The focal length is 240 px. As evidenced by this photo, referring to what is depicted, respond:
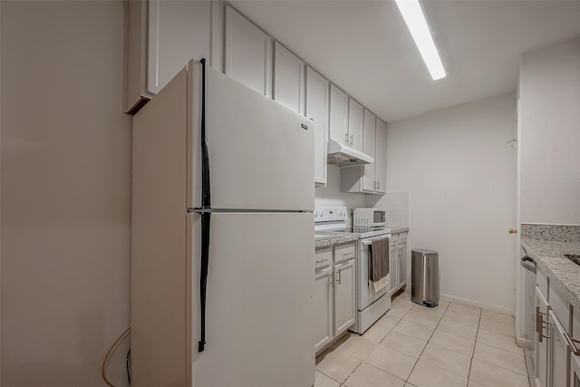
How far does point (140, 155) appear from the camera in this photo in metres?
1.29

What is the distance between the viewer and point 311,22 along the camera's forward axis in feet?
5.75

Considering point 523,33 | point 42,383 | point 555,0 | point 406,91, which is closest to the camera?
point 42,383

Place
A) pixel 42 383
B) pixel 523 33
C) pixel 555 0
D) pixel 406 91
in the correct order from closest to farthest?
pixel 42 383 < pixel 555 0 < pixel 523 33 < pixel 406 91

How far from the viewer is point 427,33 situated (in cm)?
175

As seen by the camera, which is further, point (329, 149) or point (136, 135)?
point (329, 149)

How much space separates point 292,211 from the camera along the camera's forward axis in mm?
1305

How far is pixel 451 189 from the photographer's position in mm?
3137

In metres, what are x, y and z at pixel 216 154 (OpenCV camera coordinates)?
(-0.29, -0.15, 0.94)

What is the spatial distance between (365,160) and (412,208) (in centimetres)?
123

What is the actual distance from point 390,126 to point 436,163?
3.02ft

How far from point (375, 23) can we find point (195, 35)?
4.14 feet

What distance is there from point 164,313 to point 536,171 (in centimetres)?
279

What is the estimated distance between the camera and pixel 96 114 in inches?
51.6

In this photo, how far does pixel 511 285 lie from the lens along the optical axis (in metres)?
2.71

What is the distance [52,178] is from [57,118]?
0.31 meters

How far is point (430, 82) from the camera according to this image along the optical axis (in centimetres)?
255

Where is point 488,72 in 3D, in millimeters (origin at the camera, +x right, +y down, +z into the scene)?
(1952, -1192, 2355)

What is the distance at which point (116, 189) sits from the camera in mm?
1368

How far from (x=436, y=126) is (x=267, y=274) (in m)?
3.30

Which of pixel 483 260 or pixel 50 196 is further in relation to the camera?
pixel 483 260

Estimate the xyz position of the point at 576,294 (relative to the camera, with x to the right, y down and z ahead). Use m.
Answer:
(0.86, 0.30, 0.72)

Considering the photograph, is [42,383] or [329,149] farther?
[329,149]
